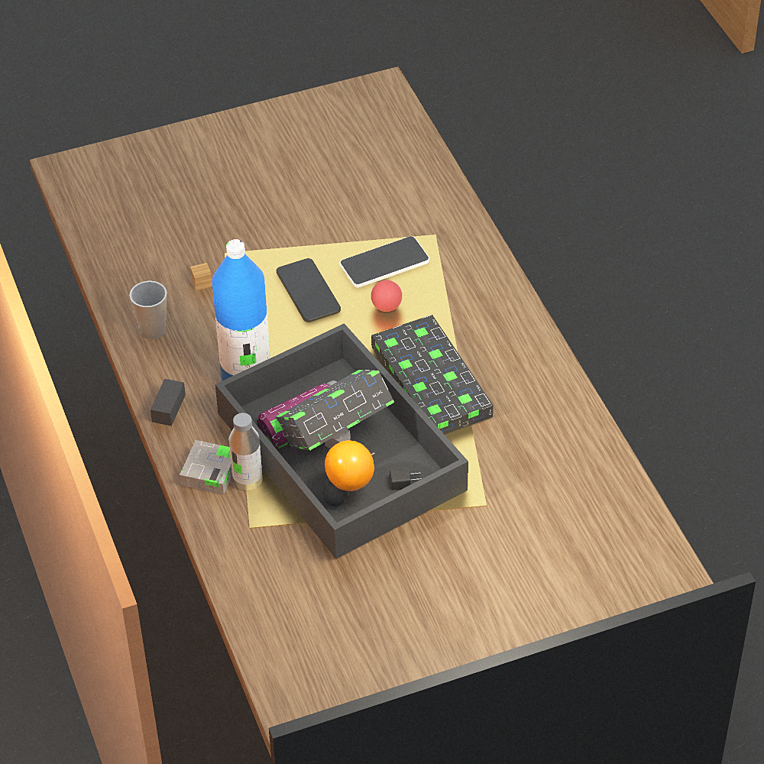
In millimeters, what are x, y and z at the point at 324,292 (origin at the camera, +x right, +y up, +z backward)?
(-104, 162, -3929)

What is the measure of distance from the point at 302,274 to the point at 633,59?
172.7 centimetres

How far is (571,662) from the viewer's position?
3.312 m

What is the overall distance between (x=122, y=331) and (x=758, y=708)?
4.531 ft

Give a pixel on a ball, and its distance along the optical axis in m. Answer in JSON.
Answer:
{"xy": [334, 494], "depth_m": 3.567}

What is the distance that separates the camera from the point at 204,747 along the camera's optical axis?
403.8cm

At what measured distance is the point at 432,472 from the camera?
364.4cm

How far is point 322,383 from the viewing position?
3.785 m

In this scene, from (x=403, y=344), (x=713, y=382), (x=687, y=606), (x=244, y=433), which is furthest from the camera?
(x=713, y=382)

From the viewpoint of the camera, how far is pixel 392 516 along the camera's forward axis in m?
3.541

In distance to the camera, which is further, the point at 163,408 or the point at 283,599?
the point at 163,408

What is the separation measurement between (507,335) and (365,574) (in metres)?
0.588

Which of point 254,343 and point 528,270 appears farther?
point 528,270

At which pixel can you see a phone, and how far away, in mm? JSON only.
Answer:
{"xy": [308, 289], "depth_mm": 3933}

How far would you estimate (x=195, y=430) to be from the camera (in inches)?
146.49

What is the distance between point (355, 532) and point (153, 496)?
103.2cm

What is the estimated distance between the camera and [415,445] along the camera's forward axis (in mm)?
3685

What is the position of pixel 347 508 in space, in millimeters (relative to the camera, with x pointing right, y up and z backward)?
(-58, -209, -3594)

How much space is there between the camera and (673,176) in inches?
200.43
